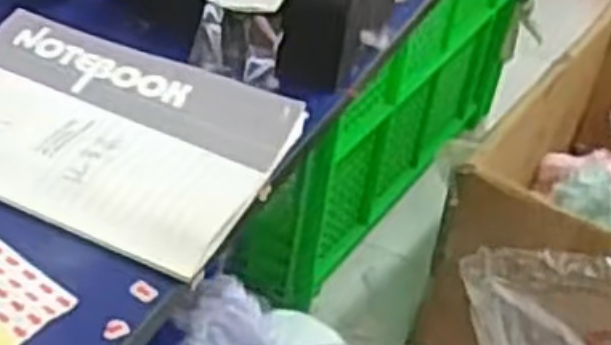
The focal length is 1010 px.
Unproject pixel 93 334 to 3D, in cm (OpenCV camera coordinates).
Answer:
(-9.6, 7.4, 45.7)

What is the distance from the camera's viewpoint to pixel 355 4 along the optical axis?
0.604 meters

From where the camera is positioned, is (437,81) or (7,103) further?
(437,81)

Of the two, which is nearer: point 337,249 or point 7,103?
point 7,103

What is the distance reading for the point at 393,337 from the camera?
49.43 inches

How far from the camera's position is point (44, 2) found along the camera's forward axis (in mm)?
675

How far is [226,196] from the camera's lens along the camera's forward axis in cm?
52.6

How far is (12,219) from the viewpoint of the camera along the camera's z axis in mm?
507

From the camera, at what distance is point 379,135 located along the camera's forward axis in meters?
1.172

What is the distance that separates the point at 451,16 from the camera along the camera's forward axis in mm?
1224

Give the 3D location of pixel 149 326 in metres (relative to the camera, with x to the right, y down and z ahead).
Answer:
(-0.073, 0.072, 0.472)

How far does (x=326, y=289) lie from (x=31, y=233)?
31.48 inches

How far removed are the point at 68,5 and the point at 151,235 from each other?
0.829 feet

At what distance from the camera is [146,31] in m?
0.656

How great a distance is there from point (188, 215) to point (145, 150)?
55 mm

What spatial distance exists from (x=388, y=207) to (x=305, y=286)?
210 millimetres

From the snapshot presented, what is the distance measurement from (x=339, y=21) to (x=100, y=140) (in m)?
0.161

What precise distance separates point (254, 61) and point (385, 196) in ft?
2.317

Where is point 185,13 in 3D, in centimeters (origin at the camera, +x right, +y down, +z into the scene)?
(-7.6, -10.0, 63.2)

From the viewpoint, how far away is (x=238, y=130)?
1.855ft
